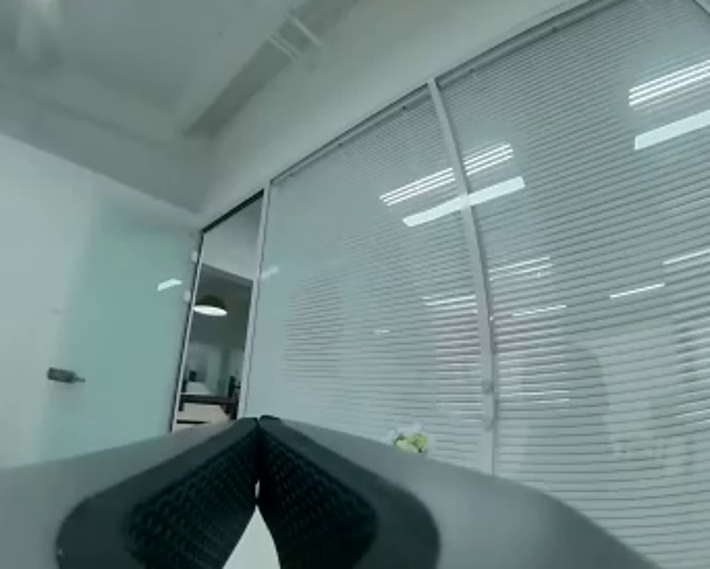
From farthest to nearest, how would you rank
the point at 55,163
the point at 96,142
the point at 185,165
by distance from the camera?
the point at 185,165
the point at 96,142
the point at 55,163

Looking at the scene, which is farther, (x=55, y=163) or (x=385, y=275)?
(x=55, y=163)

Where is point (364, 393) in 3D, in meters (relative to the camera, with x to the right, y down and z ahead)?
(0.042, 0.389, 1.129)

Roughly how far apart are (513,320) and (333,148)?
1.23m

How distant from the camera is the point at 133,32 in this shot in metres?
1.57

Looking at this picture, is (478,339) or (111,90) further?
(111,90)

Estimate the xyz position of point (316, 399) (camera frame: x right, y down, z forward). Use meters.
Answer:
(-0.139, 0.462, 1.231)

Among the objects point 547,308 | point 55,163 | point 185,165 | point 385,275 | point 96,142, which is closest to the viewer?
point 547,308

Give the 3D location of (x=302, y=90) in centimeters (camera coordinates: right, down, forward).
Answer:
(-31.0, -135.6, 193.7)

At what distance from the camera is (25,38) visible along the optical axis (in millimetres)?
1151

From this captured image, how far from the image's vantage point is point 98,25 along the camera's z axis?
4.603ft

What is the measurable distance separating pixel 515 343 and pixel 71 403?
225.0cm

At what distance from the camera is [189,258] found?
7.326 ft

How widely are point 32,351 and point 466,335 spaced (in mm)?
2220

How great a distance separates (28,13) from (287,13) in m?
2.12

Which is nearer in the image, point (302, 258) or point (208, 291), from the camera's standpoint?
point (302, 258)

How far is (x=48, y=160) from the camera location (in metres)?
1.40

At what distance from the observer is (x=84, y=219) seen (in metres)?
1.59

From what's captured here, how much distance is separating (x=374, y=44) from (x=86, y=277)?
7.759 feet

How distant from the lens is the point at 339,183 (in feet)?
4.95

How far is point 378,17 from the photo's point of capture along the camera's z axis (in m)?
1.63

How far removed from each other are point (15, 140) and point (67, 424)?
2.02 meters

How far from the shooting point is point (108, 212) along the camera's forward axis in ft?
5.73
